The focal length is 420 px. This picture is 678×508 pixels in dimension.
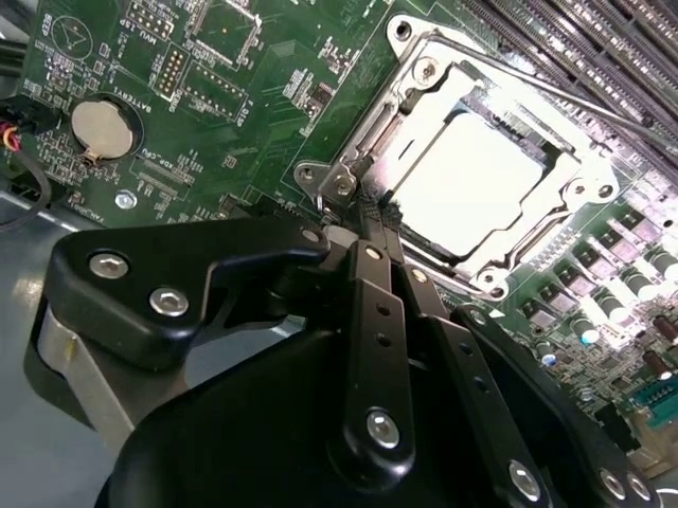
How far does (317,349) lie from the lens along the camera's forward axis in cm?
8.3

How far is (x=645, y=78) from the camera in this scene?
0.131m

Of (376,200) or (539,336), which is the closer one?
(376,200)

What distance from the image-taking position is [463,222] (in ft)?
0.499

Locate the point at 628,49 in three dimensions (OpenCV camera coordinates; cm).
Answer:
(8.9, -6.2, 12.7)

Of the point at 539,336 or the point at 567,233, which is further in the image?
the point at 539,336

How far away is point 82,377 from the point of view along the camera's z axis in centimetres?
7.1

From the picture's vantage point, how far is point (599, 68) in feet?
0.424

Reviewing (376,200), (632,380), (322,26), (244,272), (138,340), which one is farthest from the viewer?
(632,380)

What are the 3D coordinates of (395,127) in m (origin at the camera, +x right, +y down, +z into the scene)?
(0.019, -0.040, 0.137)

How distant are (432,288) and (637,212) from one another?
96mm

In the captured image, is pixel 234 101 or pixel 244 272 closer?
pixel 244 272

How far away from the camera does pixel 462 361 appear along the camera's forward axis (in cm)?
8.7

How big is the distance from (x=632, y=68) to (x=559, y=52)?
0.95 inches

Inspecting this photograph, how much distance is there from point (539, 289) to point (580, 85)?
0.082 meters

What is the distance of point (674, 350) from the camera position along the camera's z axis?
7.51 inches

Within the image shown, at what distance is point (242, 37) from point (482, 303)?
0.450ft

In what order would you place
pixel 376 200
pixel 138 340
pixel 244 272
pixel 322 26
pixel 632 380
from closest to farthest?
pixel 138 340, pixel 244 272, pixel 322 26, pixel 376 200, pixel 632 380

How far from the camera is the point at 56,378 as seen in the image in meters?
0.078

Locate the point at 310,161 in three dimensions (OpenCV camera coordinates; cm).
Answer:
(-0.9, -3.2, 14.9)

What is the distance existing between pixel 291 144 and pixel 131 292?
9.0 centimetres

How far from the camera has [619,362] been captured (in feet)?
0.648

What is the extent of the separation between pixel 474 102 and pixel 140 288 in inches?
4.45
